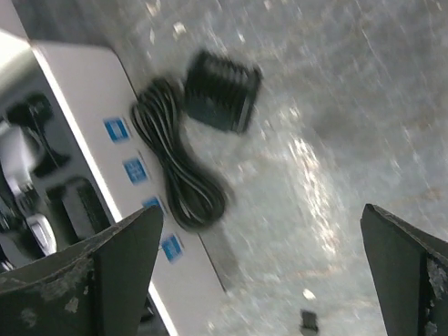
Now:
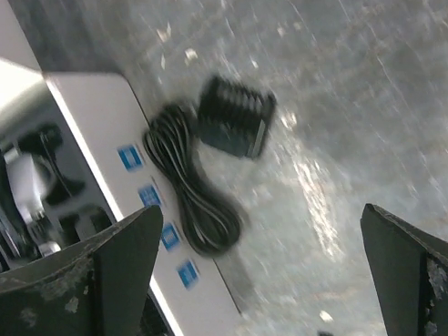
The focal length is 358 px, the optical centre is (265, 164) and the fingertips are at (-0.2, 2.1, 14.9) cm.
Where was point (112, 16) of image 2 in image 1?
out of view
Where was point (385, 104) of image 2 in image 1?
[369, 78]
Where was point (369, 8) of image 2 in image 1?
out of view
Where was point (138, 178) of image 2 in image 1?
[124, 151]
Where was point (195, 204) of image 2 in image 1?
[181, 179]
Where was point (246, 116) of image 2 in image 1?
[232, 90]
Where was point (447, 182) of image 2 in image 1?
[430, 158]
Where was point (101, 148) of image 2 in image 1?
[89, 121]
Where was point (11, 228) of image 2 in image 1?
[0, 200]
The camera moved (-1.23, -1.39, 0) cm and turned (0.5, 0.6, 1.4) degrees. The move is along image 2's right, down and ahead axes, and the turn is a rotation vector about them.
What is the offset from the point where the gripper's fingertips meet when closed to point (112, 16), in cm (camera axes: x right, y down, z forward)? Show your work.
Match in image 1: out of view, so can't triangulate
Depth by eye ≈ 25.2 cm
Right of the camera ≈ -10.9 cm
Down from the camera ≈ -10.5 cm
From the fingertips = (right, down, depth) − fingertips = (-10.9, -10.5, 25.2) − (-0.2, 2.1, 14.9) = (-10.7, -12.6, 10.3) cm
Between the fingers? no
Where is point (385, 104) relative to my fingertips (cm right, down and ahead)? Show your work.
Match in image 1: (369, 78)
Lens distortion: small
Corrected for the turn = (369, 78) rotated by (-0.5, -0.6, -1.4) degrees = (363, 79)
Parallax in y = 79 − 104 = -25 px
Pixels from centre = 79 − 164 = -85 px
Depth = (focal length × move down − pixels from centre × move ahead) / parallax = (358 × (-1.39) − (-85) × 0) / (-25) = (-497.62 − 0) / (-25) = -497.62 / (-25) = 19.9 cm
Right of the camera = (x − centre x) × depth / focal length = (385 − 265) × 19.9 / 358 = 6.7 cm
Down from the camera = (y − centre y) × depth / focal length = (104 − 164) × 19.9 / 358 = -3.3 cm
From the fingertips = (right, down, depth) − fingertips = (6.7, -3.3, 19.9) − (-0.2, 2.1, 14.9) = (6.9, -5.4, 5.0) cm
Between the fingers? no
